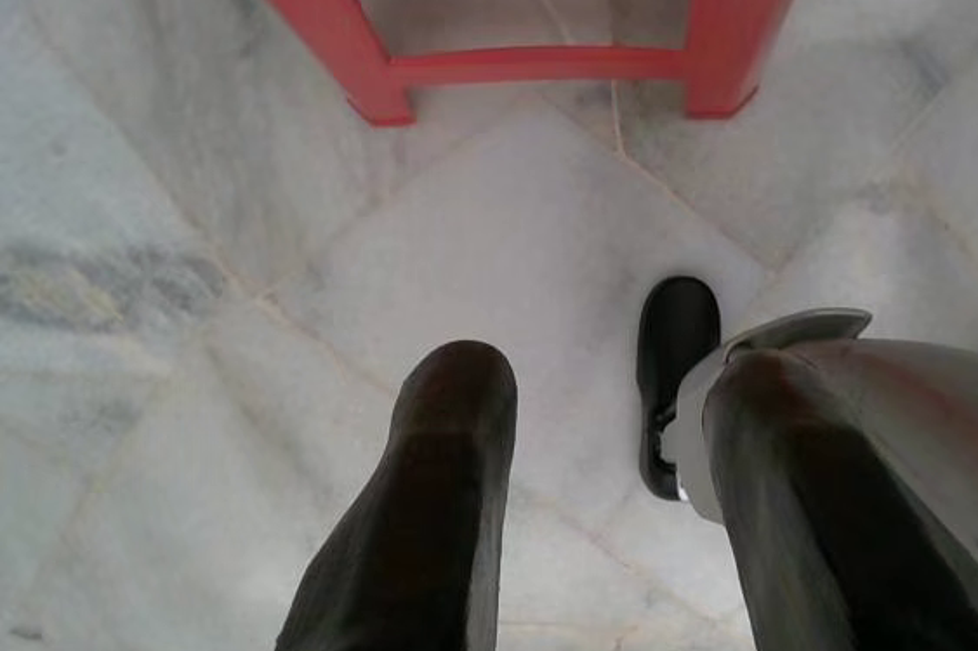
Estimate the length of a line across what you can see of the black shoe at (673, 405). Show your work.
Physical size ≈ 19.9 cm
Edges: (666, 499), (684, 279)
Size in the image = √((684 - 666)² + (499 - 279)²) = 221 px
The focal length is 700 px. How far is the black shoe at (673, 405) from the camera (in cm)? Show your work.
Depth = focal length · physical size / size in the image = 700 · 19.9 / 221 = 63.0 cm
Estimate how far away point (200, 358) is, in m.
0.667
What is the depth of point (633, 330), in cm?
64.1
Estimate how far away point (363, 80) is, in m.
0.490
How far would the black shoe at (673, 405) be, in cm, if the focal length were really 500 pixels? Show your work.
Depth = focal length · physical size / size in the image = 500 · 19.9 / 221 = 45.0 cm
